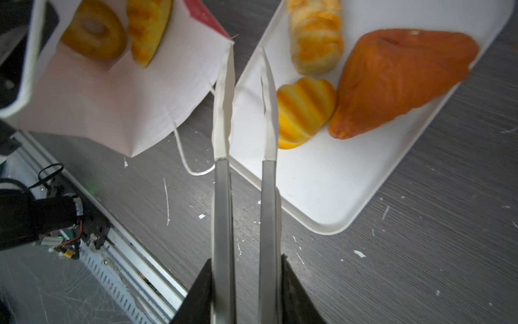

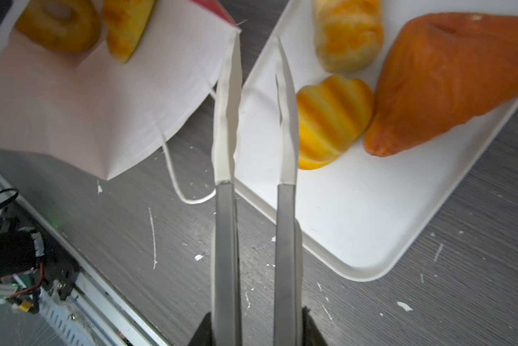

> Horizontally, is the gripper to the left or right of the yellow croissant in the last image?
right
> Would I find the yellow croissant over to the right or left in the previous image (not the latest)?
left
